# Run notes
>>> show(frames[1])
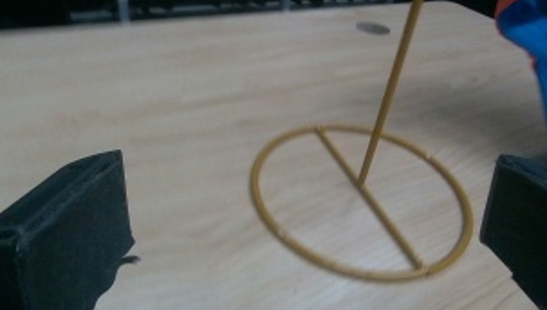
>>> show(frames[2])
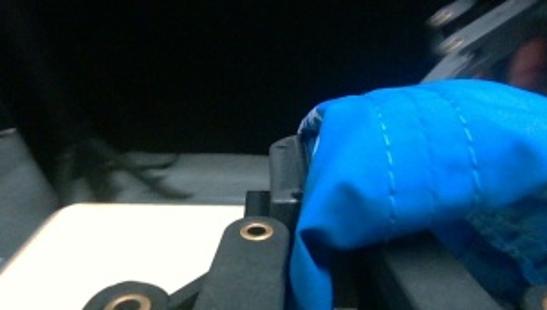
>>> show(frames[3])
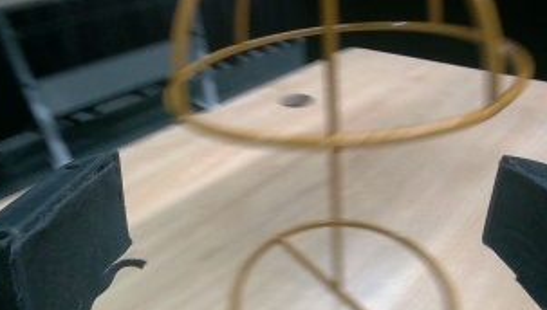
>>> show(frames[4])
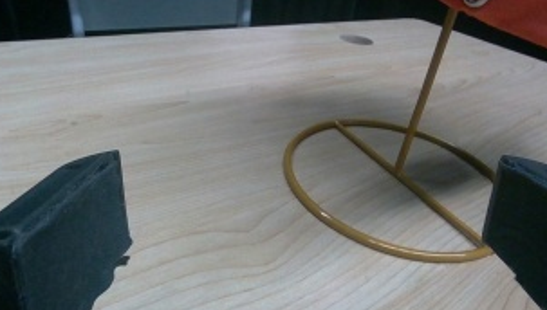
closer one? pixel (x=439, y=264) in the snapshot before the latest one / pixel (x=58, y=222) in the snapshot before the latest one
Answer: Pixel (x=58, y=222) in the snapshot before the latest one.
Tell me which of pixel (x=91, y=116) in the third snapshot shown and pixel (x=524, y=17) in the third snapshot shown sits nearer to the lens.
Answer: Pixel (x=524, y=17) in the third snapshot shown.
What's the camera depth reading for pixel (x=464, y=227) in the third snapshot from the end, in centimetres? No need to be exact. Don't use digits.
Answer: Eight centimetres.
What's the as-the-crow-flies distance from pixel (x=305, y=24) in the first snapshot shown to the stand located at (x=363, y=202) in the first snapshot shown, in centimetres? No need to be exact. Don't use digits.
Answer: Thirty-five centimetres.
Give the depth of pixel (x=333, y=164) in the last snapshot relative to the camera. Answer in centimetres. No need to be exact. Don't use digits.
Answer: Twenty-eight centimetres.
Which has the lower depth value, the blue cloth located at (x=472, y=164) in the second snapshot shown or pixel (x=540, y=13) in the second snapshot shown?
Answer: The blue cloth located at (x=472, y=164) in the second snapshot shown.
